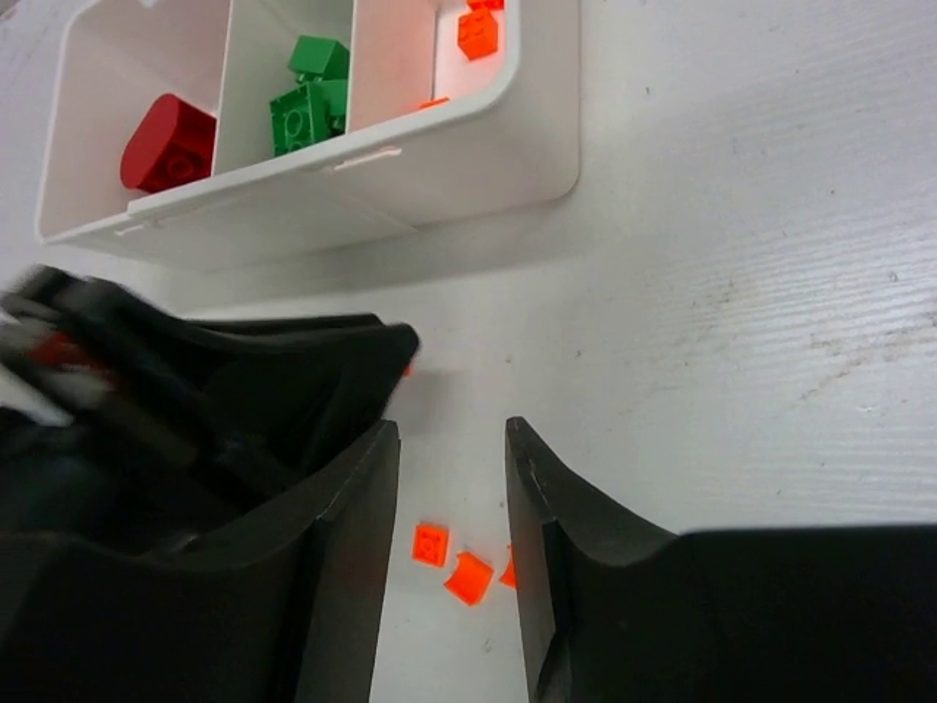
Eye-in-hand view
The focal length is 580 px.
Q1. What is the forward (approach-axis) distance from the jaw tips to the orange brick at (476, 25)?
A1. 217 mm

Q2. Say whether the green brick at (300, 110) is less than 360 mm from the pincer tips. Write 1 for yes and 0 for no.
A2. 1

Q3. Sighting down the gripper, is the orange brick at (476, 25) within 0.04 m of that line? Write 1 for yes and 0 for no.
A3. 1

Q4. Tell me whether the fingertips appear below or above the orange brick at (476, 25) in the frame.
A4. below

